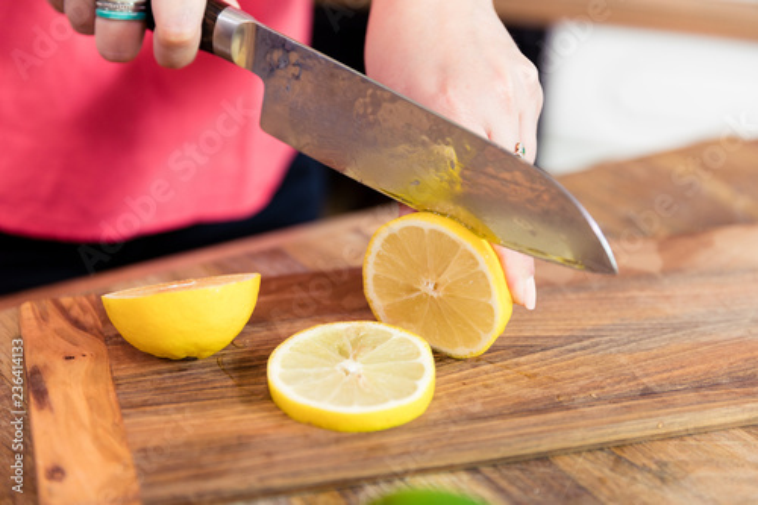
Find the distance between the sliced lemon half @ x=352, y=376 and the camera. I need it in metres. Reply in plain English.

Measured from the camera, the sliced lemon half @ x=352, y=376 is 0.443 m away.

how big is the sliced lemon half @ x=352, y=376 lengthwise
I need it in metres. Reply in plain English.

Measured along its longest side, the sliced lemon half @ x=352, y=376 is about 0.060 m.

